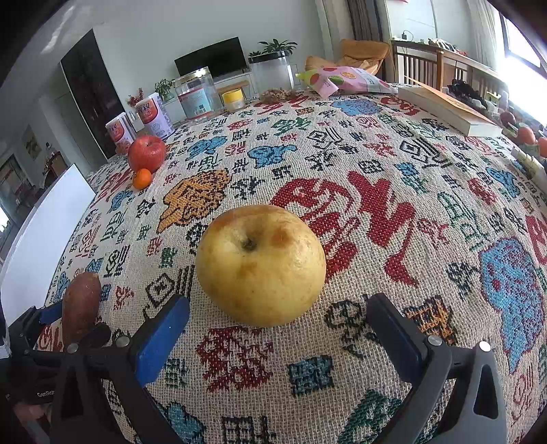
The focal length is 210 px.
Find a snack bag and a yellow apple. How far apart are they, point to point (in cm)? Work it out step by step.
Snack bag: pixel (345, 80), depth ~ 32.3 cm
Yellow apple: pixel (259, 265), depth ~ 8.7 cm
Difference across the image ~ 35.5 cm
Depth difference = 32.3 - 8.7 = 23.6 cm
Total distance = sqrt(difference across the image**2 + depth difference**2) = sqrt(35.5**2 + 23.6**2) = 42.6 cm
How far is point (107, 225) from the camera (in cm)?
23.9
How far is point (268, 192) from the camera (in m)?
0.19
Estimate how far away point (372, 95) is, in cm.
34.3
